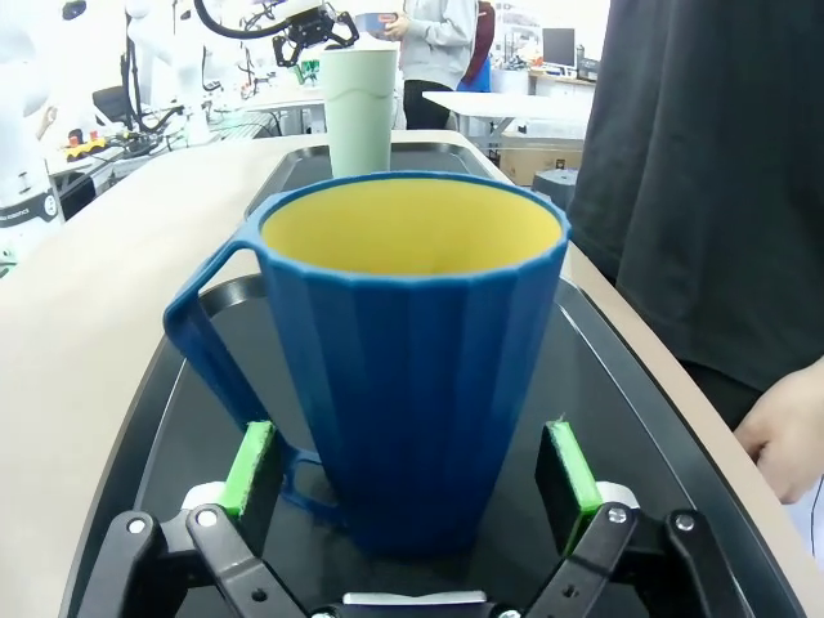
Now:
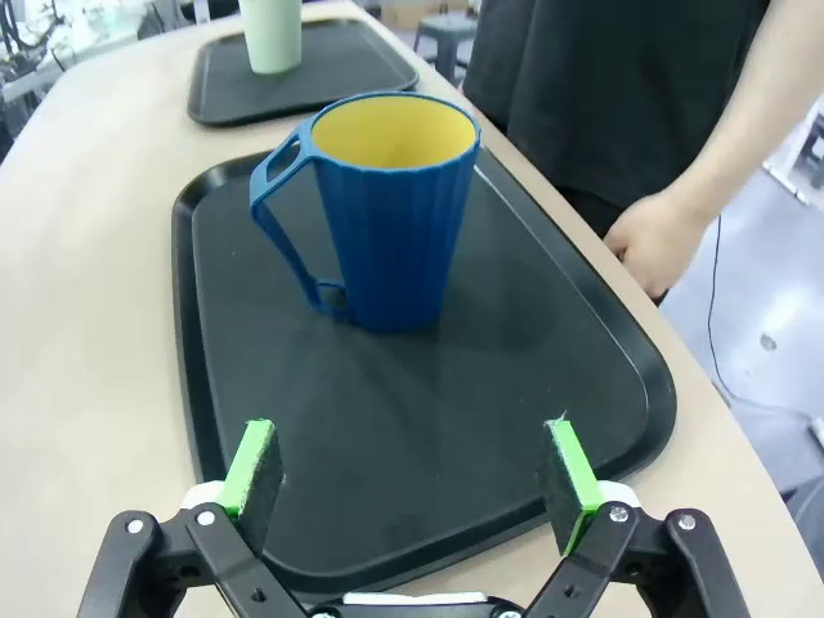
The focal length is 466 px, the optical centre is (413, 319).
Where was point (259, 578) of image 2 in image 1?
on the gripper
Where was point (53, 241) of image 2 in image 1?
[55, 318]
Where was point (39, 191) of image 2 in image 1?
[72, 261]
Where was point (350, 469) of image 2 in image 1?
out of view
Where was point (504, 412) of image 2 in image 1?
out of view
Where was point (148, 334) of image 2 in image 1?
[86, 462]
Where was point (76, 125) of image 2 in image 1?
[139, 206]
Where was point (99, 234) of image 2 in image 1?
[97, 326]
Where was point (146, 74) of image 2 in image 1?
[227, 171]
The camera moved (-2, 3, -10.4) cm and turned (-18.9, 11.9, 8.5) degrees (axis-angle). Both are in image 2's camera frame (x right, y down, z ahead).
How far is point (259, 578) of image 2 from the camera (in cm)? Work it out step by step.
Same point in image 1: it moves with the camera, so can't triangulate
Estimated depth ≈ 7.1 cm
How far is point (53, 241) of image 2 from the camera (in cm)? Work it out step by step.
Same point in image 1: (55, 318)
Lens distortion: too large to triangulate
Estimated depth ≈ 32.5 cm
